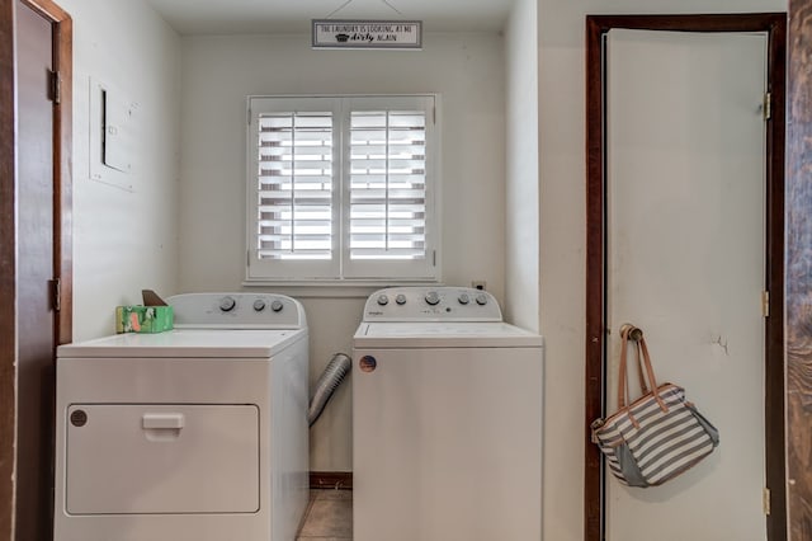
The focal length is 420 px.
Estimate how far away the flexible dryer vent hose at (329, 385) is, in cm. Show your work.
Endpoints: (349, 356), (307, 420)
Physical size: about 39.2 cm
Size in the image = sqrt((349 - 307)^2 + (420 - 356)^2) = 77 px
Distance from the camera = focal length * physical size / size in the image = 420 * 39.2 / 77 = 213.8 cm
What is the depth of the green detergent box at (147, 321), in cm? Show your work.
Endpoints: (115, 319), (173, 319)
Physical size: about 24.6 cm
Size in the image = 173 - 115 = 58 px
Distance from the camera = focal length * physical size / size in the image = 420 * 24.6 / 58 = 178.1 cm
